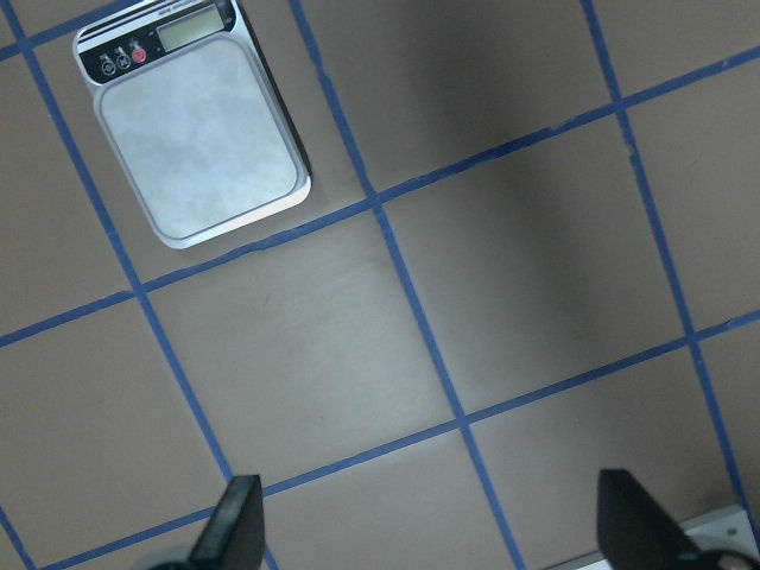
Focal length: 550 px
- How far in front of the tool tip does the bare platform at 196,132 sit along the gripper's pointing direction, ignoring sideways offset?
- Approximately 32.4 cm.
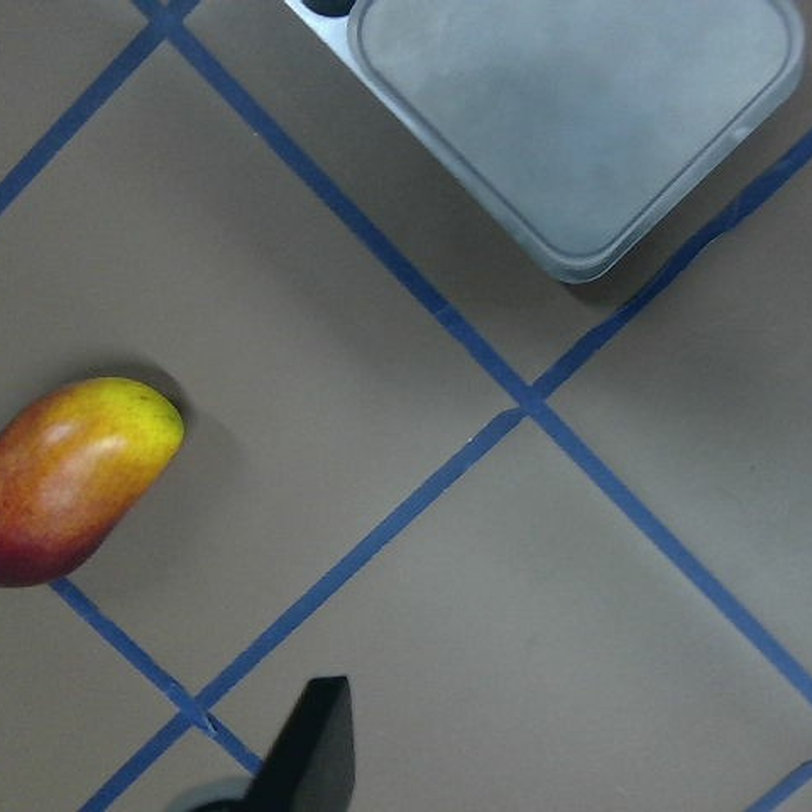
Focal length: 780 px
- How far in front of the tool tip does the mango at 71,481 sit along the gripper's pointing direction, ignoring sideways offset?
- Approximately 17.3 cm.
